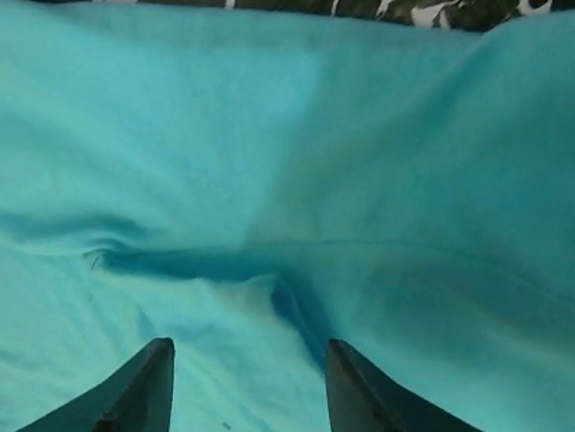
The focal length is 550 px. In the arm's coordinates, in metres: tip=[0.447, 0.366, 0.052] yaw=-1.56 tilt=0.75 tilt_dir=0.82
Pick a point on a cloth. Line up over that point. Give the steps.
Cloth: pixel (44, 187)
Going straight down, the gripper lands at: (281, 324)
Gap right in the picture ≈ -0.122 m
Gap up in the picture ≈ 0.023 m
Picture right, in the arm's axes = (cos(yaw), sin(yaw)) = (cos(-1.56), sin(-1.56)) = (0.011, -1.000)
Picture up, in the arm's axes = (-sin(yaw), cos(yaw)) = (1.000, 0.011)
Move = gap right × picture right + gap up × picture up = -0.122 × (0.011, -1.000) + 0.023 × (1.000, 0.011) = (0.022, 0.122) m
Target = tip + move = (0.447, 0.366) + (0.022, 0.122) = (0.469, 0.488) m
Length of the move = √(0.022² + 0.122²) = 0.124 m
Lined up before moving (within 0.02 m)? 0.124 ≥ 0.02, so no
